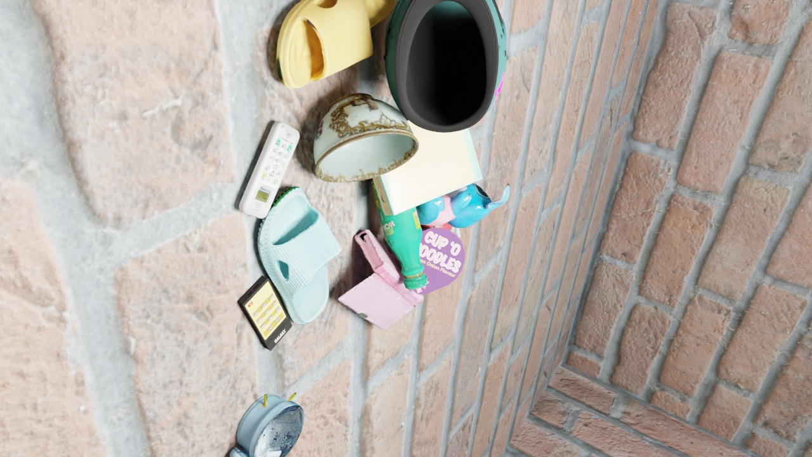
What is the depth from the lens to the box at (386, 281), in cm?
113.5
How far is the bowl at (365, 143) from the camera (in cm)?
86.6
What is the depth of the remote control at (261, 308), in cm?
91.4
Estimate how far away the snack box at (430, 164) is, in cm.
100.3
